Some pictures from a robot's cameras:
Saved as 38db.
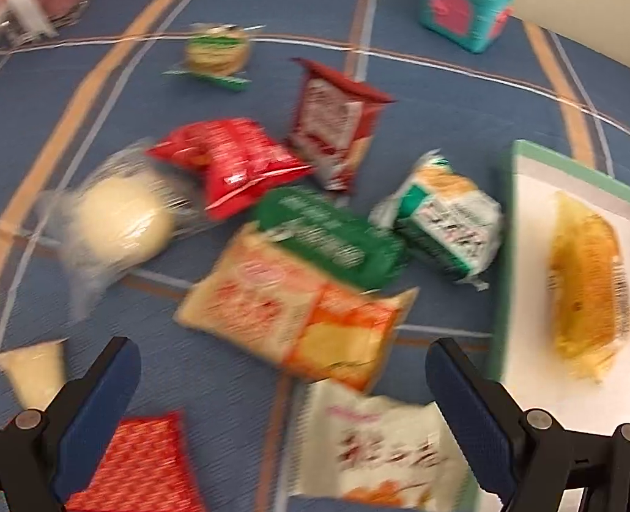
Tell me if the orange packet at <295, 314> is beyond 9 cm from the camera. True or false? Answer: True
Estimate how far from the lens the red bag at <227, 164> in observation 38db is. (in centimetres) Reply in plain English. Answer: Depth: 18.8 cm.
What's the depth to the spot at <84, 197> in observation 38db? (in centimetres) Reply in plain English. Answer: 17.9 cm from the camera.
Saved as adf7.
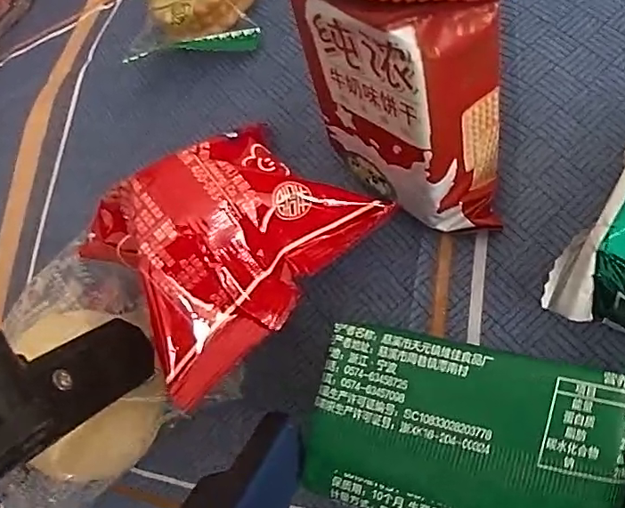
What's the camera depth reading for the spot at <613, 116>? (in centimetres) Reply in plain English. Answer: The camera is 12.9 cm from the spot at <613, 116>.
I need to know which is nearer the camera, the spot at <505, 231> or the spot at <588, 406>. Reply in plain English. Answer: The spot at <588, 406> sits closer.
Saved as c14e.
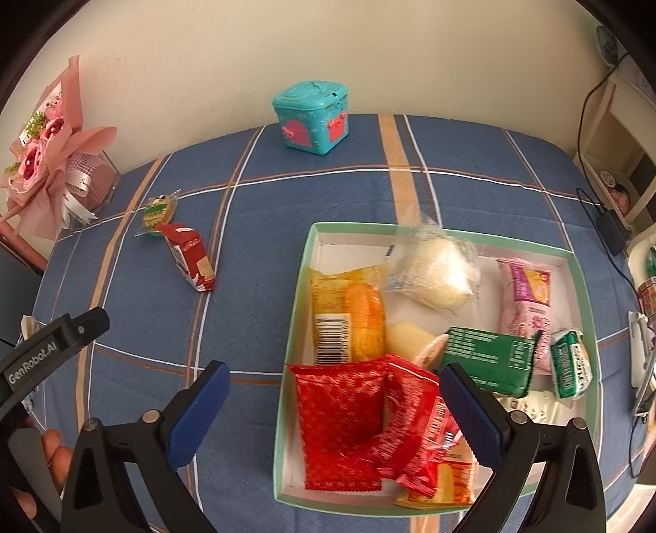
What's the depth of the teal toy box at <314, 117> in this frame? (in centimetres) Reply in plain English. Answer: I'd say 24.6 cm.
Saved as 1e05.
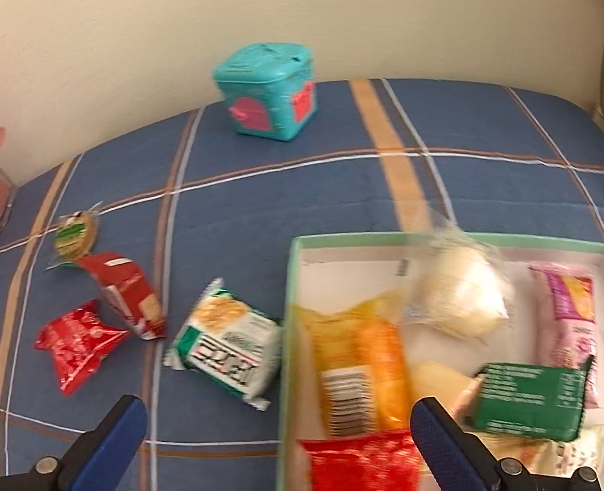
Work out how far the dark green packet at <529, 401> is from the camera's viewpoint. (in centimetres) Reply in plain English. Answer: It's roughly 12.8 cm from the lens.
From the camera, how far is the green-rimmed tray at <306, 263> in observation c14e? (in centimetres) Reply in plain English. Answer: 20.6 cm from the camera.
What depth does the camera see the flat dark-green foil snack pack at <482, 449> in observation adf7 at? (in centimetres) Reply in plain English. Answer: That's 9.8 cm.
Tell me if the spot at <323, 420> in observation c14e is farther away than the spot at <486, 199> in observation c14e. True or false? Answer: False
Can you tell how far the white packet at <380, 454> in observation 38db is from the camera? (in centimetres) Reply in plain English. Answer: Somewhere near 15.4 cm.
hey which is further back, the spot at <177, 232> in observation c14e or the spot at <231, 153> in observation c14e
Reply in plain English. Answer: The spot at <231, 153> in observation c14e is the more distant one.
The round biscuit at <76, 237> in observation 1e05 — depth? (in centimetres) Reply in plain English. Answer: Somewhere near 26.2 cm.
